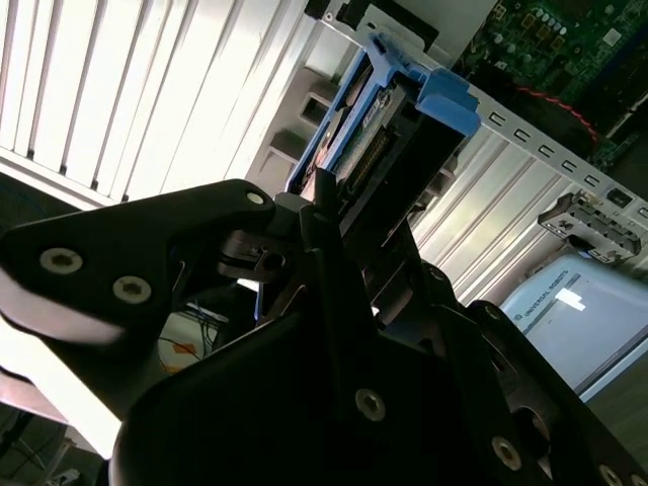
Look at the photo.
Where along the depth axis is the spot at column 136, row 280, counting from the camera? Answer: about 2.8 inches
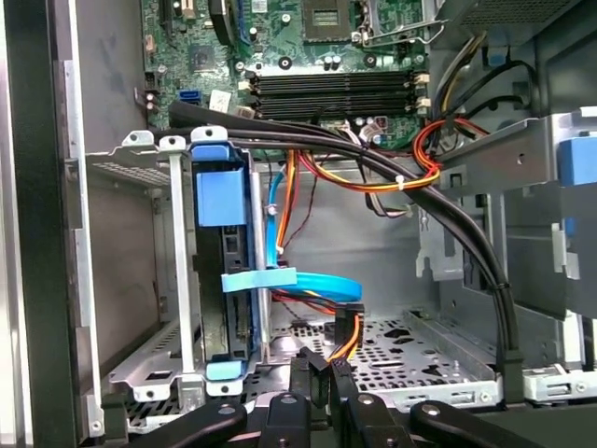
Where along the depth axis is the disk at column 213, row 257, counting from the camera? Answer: about 7.2 inches
